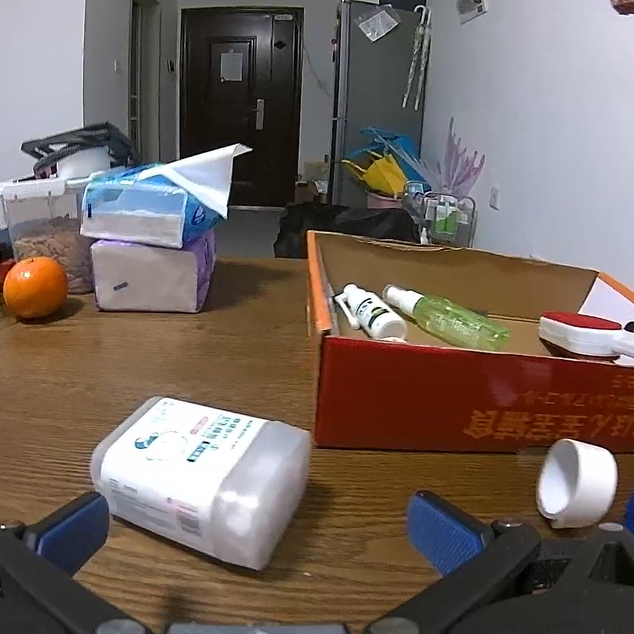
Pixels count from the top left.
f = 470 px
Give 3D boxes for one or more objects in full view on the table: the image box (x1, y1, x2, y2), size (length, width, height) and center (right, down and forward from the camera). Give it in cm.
white plastic container: [90, 397, 311, 570], [8.4, 5.7, 4.4], [-5.0, 7.5, 19.2] cm

